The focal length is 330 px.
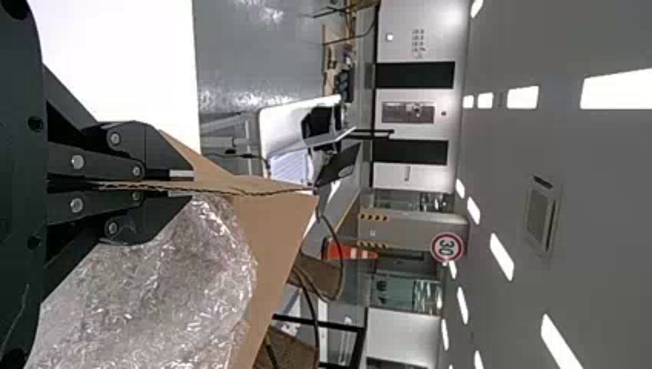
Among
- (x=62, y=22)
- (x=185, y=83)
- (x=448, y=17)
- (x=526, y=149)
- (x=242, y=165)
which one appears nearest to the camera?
(x=62, y=22)

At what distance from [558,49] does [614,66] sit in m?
1.085

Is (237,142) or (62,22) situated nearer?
(62,22)

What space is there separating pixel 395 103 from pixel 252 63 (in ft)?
24.741

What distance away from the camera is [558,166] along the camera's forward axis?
3458mm

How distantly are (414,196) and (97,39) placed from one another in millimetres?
10133

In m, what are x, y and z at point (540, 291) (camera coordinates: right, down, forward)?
(2.421, 1.232, 3.736)

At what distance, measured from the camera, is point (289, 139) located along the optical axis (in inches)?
51.06

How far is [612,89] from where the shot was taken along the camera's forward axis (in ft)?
8.636

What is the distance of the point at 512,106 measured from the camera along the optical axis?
4971 mm

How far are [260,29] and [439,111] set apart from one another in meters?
7.616

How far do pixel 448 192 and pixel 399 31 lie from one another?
480.7 cm

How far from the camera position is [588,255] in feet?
9.317

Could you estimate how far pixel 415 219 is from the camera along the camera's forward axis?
7720mm

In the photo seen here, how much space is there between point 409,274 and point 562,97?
8296mm

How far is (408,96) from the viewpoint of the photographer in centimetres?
950.7

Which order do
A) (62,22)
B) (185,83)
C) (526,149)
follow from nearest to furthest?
(62,22) < (185,83) < (526,149)

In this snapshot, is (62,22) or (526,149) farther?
(526,149)

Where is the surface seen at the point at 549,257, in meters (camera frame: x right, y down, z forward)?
(2.403, 0.807, 3.556)

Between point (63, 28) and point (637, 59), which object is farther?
point (637, 59)

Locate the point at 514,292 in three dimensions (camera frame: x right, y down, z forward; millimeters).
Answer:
(2560, 1505, 4507)

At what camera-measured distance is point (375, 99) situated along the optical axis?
31.983ft

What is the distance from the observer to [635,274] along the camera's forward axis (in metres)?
2.285
